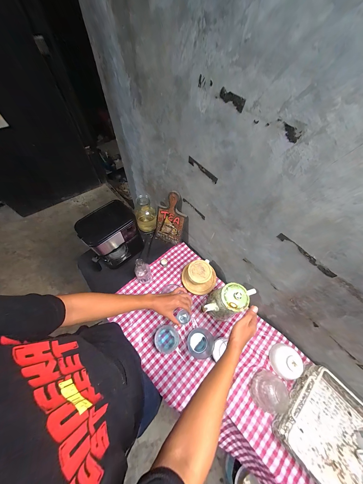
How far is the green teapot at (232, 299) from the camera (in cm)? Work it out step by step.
Edge pixels: (205, 313), (253, 288)
Real size ~ 20.6 cm
Apparent size = sqrt((253 - 205)**2 + (313 - 288)**2) = 54 px
Focal length ~ 170 px
Distance = focal length * real size / apparent size = 170 * 20.6 / 54 = 64.9 cm
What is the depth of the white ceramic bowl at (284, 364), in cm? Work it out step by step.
Edge pixels: (285, 344), (285, 379)
Real size ~ 12.6 cm
Apparent size = 379 - 344 = 35 px
Distance = focal length * real size / apparent size = 170 * 12.6 / 35 = 61.2 cm
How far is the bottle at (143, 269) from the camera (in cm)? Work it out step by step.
Edge pixels: (139, 258), (146, 284)
Real size ~ 11.0 cm
Apparent size = sqrt((146 - 139)**2 + (284 - 258)**2) = 27 px
Distance = focal length * real size / apparent size = 170 * 11.0 / 27 = 69.3 cm
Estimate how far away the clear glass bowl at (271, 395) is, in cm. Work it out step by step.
Edge pixels: (269, 370), (269, 413)
Real size ~ 14.4 cm
Apparent size = 413 - 370 = 43 px
Distance = focal length * real size / apparent size = 170 * 14.4 / 43 = 56.9 cm
